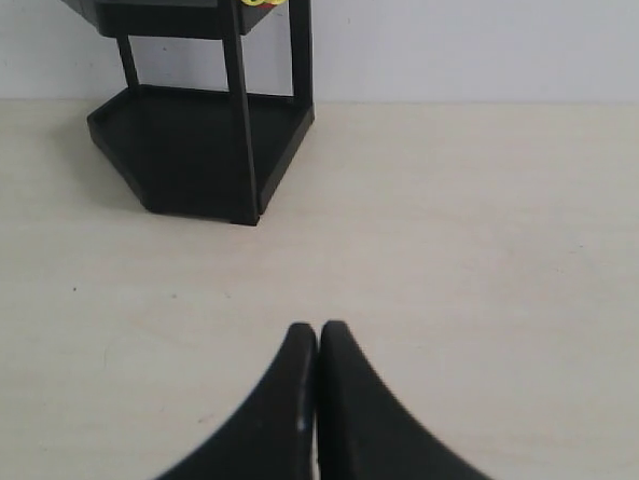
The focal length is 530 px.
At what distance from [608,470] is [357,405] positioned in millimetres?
259

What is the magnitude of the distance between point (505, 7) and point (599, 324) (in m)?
0.38

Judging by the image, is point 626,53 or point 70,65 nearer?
point 626,53

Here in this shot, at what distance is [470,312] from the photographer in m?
0.37

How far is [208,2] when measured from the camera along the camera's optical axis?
0.36 metres

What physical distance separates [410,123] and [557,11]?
196mm

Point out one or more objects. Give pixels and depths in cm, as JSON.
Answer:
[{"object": "rack", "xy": [200, 144], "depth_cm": 55.3}]

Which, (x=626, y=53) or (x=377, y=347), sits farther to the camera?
(x=626, y=53)

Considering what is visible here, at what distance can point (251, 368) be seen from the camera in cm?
33.7

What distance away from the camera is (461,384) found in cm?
32.3

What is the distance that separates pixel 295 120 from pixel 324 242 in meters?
0.20

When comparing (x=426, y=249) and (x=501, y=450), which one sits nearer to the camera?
(x=501, y=450)

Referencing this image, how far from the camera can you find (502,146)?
0.56m

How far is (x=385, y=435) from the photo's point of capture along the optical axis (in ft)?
0.25

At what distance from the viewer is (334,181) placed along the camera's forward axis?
0.51 m

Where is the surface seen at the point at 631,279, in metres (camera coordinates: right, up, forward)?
(0.228, -0.029, 0.391)

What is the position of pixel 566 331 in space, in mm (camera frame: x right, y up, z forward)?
(162, -60, 354)

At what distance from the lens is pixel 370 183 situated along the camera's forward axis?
50.7 cm
